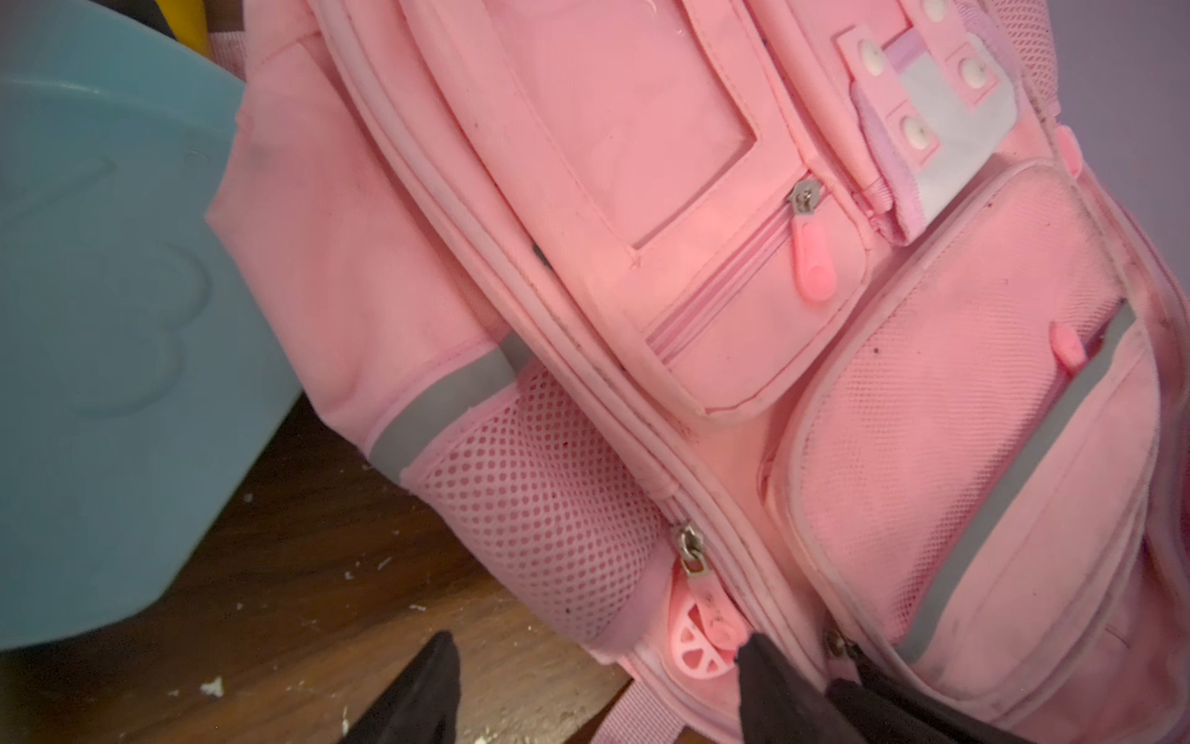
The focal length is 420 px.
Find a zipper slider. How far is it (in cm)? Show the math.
Position in the image: (815, 277)
Edges: (799, 182), (819, 301)
Apparent size = sqrt((819 - 799)^2 + (301 - 182)^2) = 121 px
Actual size ≈ 3.6 cm
Distance from the camera = focal length * actual size / apparent size = 420 * 3.6 / 121 = 12.5 cm
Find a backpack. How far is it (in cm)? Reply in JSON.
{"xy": [708, 283], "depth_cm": 11.7}
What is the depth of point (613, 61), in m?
0.114
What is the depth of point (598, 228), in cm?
10.6
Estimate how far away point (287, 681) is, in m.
0.126
